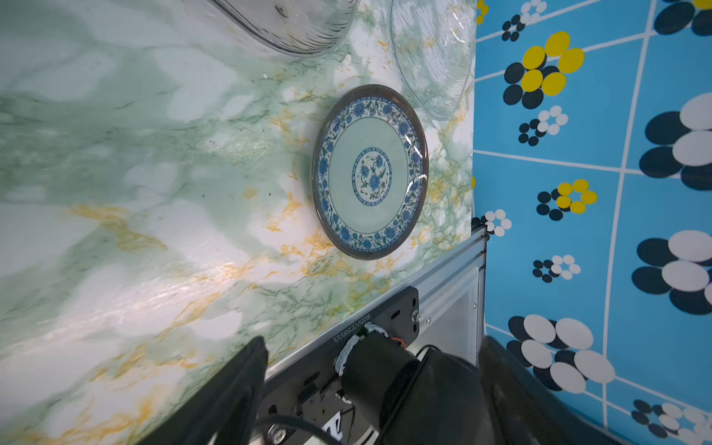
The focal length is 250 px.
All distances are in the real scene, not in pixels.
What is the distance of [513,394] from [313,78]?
0.210m

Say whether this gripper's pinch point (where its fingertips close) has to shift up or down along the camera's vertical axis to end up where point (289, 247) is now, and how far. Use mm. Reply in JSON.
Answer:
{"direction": "up", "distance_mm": 22}

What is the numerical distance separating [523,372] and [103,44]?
21.6 centimetres

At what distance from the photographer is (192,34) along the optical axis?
5.58 inches

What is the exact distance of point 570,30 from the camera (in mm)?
330

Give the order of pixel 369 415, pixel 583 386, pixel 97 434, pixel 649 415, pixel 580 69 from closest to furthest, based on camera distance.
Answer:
1. pixel 97 434
2. pixel 369 415
3. pixel 580 69
4. pixel 649 415
5. pixel 583 386

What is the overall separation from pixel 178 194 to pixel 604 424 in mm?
642

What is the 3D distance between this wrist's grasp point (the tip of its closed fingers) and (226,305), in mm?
125

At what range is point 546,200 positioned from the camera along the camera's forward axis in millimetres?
388

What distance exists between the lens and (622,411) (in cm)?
37.7

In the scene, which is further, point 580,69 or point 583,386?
point 583,386

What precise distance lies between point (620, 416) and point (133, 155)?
2.143ft

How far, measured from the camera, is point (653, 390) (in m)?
0.347

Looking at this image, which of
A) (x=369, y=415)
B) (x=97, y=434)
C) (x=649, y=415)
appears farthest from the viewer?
(x=649, y=415)

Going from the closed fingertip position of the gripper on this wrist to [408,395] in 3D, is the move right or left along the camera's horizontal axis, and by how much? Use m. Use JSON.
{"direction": "right", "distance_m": 0.031}

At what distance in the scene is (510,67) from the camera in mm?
384

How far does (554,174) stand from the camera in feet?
1.227

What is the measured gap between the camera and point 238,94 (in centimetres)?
16.1

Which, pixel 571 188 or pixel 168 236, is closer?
pixel 168 236

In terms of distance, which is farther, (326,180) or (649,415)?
(649,415)

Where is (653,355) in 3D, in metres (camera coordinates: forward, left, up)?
(0.340, -0.390, -0.189)

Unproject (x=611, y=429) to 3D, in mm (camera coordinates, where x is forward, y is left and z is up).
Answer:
(391, -382, -326)

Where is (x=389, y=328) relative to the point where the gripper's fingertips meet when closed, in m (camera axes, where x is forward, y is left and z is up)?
(0.195, -0.025, -0.079)

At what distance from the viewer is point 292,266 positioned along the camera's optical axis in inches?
8.05

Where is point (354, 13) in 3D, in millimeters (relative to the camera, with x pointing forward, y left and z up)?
(215, 12, 158)

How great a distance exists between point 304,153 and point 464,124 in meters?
0.269

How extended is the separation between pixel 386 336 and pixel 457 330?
22.9 centimetres
